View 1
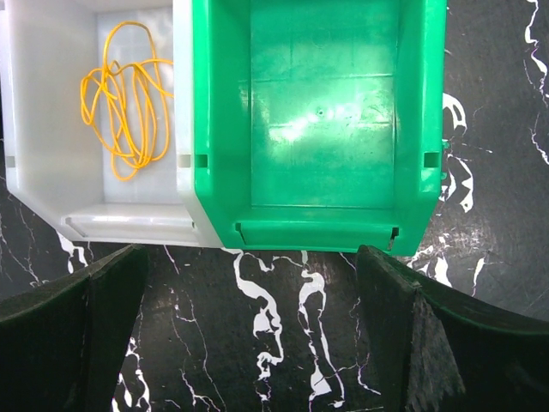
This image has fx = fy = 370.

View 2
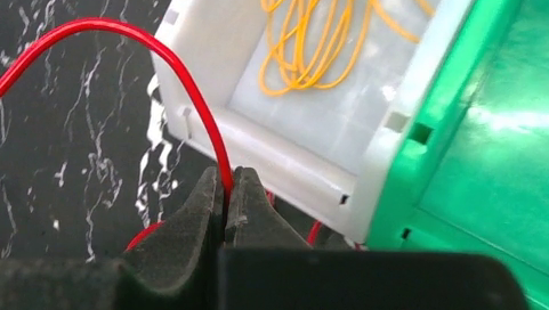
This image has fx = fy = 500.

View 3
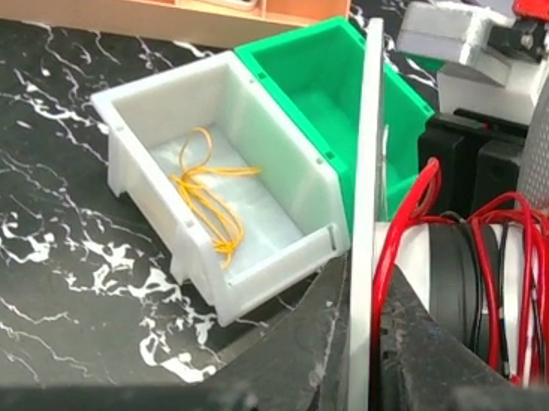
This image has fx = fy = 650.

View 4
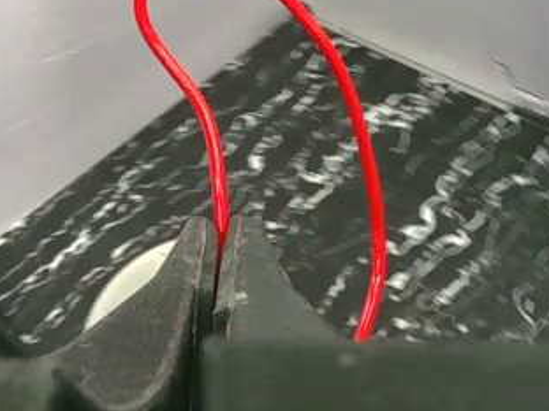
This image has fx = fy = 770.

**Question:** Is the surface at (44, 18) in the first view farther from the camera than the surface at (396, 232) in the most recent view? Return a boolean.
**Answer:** false

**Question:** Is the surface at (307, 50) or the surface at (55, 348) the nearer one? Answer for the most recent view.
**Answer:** the surface at (55, 348)

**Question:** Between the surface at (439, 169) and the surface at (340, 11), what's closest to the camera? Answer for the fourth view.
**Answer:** the surface at (439, 169)

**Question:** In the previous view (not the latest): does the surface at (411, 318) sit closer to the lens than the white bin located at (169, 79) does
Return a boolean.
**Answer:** true

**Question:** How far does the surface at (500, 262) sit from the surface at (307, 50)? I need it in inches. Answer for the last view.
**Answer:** 17 inches

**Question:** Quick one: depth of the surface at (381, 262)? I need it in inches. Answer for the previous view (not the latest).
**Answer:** 5 inches

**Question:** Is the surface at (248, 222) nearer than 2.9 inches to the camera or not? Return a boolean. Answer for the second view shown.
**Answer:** false

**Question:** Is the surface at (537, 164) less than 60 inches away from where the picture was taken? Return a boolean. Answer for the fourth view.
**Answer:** true

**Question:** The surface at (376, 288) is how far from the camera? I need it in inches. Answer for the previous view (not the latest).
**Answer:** 5 inches

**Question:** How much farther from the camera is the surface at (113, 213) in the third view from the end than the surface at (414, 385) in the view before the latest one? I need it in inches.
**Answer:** 10 inches

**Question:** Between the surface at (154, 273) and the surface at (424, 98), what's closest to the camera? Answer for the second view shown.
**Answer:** the surface at (154, 273)

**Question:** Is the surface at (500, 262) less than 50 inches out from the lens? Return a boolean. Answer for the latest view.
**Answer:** true

